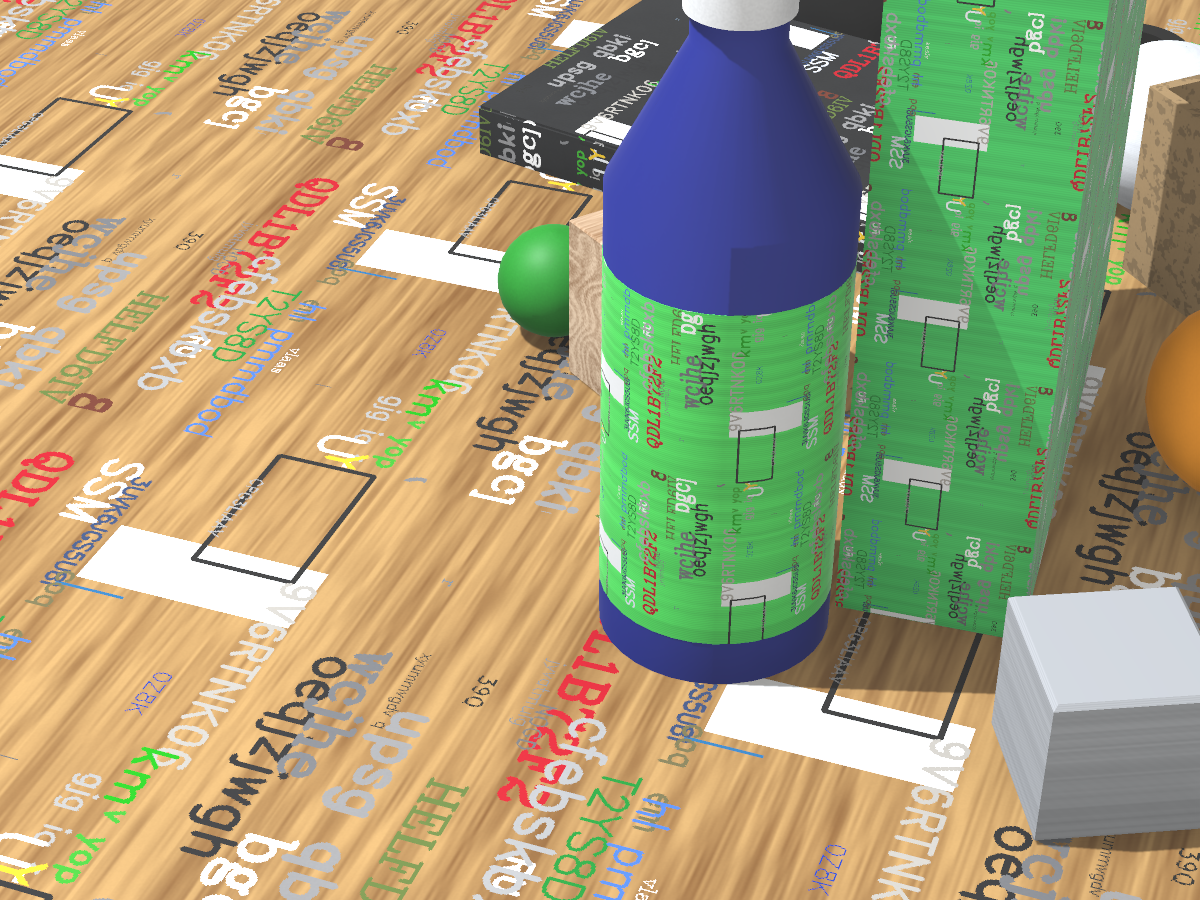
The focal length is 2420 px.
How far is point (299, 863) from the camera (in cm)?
64.3
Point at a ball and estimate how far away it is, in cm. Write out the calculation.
Pixel: (537, 280)
Opposite edges: (533, 228), (533, 332)
Size in the image = 332 - 228 = 104 px
True size ≈ 3.6 cm
Depth = focal length × true size / size in the image = 2420 × 3.6 / 104 = 83.8 cm
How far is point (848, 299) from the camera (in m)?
0.65
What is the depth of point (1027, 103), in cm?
62.5
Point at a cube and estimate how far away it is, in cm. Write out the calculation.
Pixel: (1101, 711)
Opposite edges: (1090, 592), (1105, 834)
Size in the image = √((1105 - 1090)² + (834 - 592)²) = 242 px
True size ≈ 6.5 cm
Depth = focal length × true size / size in the image = 2420 × 6.5 / 242 = 65.0 cm
